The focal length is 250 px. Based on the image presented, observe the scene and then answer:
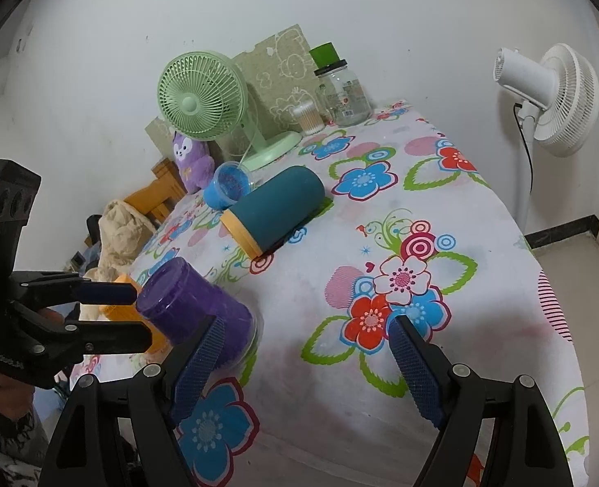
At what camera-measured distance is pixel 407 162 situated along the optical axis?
275 mm

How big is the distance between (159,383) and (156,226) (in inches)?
42.55

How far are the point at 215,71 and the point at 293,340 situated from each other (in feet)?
1.593

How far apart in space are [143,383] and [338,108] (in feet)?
1.760

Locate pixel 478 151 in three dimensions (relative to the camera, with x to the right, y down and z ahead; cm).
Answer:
(52.0, -27.3, 56.3)

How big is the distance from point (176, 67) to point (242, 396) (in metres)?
0.570

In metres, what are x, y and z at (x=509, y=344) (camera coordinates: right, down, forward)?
(0.113, 0.053, 0.092)

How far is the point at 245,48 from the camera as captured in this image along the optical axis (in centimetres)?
51.0

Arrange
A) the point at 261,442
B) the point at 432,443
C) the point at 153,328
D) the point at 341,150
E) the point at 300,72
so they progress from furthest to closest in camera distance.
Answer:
the point at 300,72
the point at 341,150
the point at 153,328
the point at 261,442
the point at 432,443

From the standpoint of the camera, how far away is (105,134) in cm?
70.3

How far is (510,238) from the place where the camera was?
13.5 centimetres

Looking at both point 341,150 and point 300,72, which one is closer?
point 341,150

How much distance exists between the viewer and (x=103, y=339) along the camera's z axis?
9.4cm

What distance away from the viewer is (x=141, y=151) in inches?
29.83

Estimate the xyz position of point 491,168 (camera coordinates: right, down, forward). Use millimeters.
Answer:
(582, -236, 581)

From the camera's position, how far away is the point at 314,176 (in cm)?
26.2

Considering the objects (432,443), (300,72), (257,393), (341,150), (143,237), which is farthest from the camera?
(143,237)

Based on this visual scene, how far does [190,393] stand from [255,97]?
70.5 cm

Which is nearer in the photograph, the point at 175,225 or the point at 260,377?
the point at 260,377

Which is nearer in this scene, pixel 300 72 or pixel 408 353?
pixel 408 353

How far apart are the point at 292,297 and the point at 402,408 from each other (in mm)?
124

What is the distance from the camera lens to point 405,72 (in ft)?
1.598

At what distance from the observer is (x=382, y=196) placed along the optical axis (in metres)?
0.247
